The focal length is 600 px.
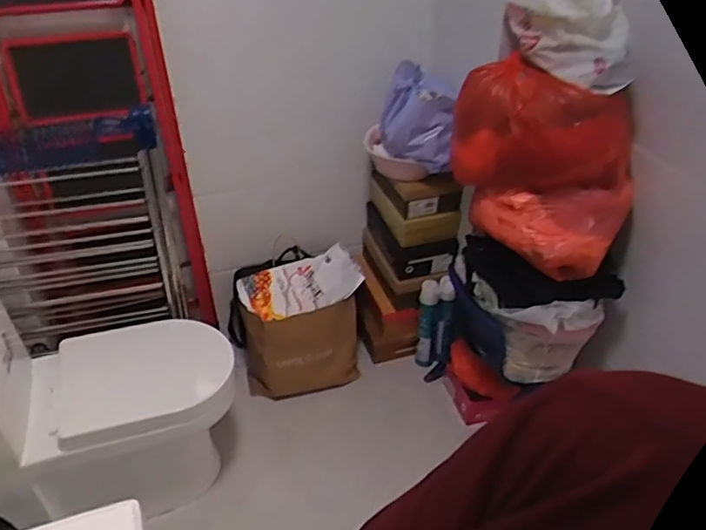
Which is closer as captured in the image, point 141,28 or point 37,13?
point 37,13

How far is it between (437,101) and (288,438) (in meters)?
1.03

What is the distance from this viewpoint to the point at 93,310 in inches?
62.47

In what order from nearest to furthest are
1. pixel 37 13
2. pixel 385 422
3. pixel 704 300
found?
pixel 37 13 → pixel 704 300 → pixel 385 422

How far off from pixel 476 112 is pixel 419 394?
944 mm

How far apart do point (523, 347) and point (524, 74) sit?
0.64 meters

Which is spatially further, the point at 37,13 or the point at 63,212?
the point at 63,212

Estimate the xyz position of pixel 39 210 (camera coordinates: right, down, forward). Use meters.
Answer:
(-0.733, -0.127, 1.412)

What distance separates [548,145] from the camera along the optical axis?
1.30m

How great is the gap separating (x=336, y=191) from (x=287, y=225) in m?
0.18

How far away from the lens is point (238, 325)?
1923mm

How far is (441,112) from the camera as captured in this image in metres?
1.59

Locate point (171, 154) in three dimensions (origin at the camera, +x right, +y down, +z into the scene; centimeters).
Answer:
(-47.3, -28.8, 157.9)

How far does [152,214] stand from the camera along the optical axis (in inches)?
56.76

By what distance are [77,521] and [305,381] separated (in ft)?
3.64

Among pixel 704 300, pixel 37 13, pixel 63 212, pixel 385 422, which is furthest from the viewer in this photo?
pixel 385 422

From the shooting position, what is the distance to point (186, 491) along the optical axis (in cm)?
156.0

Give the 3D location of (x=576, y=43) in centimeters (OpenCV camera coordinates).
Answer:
(47.2, -46.7, 127.4)

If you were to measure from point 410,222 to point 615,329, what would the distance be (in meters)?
0.63

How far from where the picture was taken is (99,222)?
1439mm

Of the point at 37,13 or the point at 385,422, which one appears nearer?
the point at 37,13

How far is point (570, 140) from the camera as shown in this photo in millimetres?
1300

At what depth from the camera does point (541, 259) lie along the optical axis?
4.475 ft
